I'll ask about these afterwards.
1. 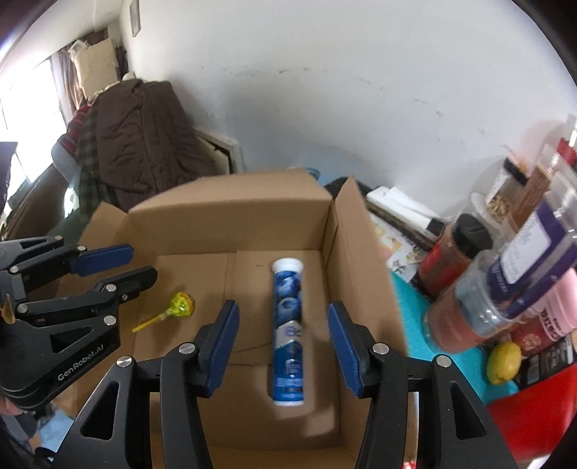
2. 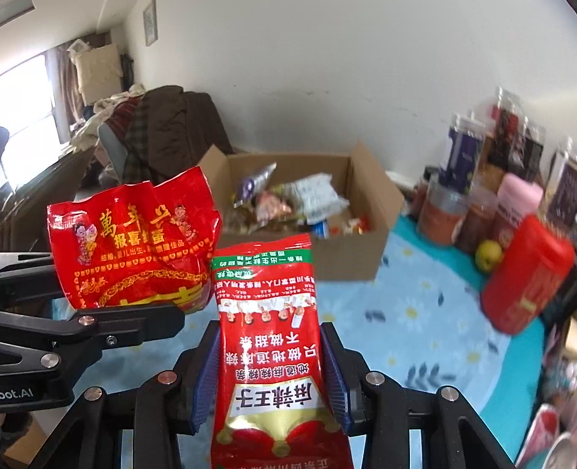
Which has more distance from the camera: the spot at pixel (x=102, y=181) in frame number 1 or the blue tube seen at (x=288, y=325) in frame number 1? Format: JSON {"estimate": "spot at pixel (x=102, y=181) in frame number 1"}
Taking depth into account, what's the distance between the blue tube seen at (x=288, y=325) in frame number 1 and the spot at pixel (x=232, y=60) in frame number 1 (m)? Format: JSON {"estimate_m": 0.679}
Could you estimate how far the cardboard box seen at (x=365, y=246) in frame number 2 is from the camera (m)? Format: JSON {"estimate_m": 0.296}
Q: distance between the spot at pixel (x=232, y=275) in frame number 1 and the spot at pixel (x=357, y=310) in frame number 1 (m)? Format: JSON {"estimate_m": 0.161}
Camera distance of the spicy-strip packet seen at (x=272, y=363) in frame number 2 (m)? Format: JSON {"estimate_m": 0.099}
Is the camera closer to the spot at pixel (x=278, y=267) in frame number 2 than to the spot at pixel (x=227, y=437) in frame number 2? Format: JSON {"estimate": false}
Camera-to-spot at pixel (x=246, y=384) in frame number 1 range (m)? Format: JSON {"estimate_m": 0.183}
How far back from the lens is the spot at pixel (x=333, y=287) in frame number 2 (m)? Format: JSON {"estimate_m": 0.329}
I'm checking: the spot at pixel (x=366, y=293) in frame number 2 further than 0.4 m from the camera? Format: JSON {"estimate": false}
